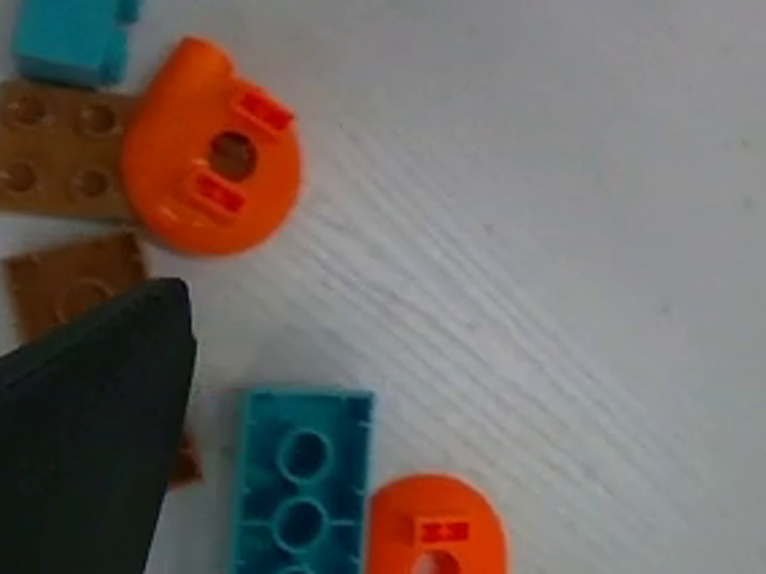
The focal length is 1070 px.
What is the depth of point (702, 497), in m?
0.32
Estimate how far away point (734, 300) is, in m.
0.33
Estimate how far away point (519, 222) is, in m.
0.31
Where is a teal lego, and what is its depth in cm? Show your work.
Position in the image: (295, 553)
Endpoints: (234, 524), (363, 533)
Apparent size = sqrt((363 - 234)^2 + (533 - 524)^2) = 129 px
Actual size: about 3.1 cm
Depth = focal length * actual size / apparent size = 1070 * 3.1 / 129 = 25.7 cm
